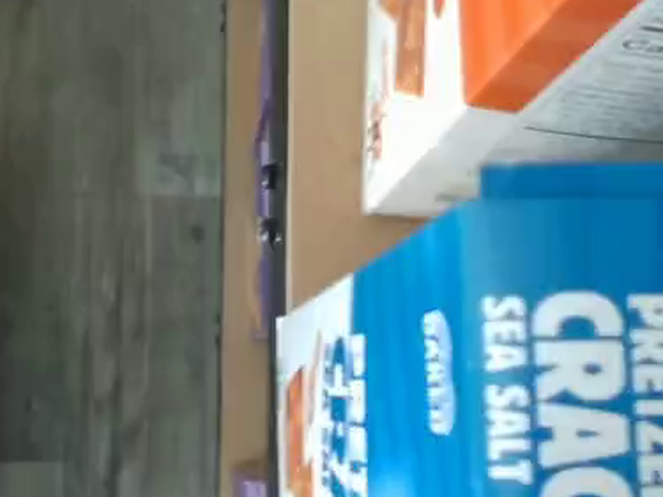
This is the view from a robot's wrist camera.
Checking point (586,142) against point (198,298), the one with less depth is point (586,142).
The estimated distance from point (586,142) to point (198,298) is 82.5 cm.
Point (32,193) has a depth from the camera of 102.6 cm.
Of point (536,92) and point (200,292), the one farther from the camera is point (200,292).
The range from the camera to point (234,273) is 97.4 cm.
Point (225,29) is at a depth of 103.7 cm.
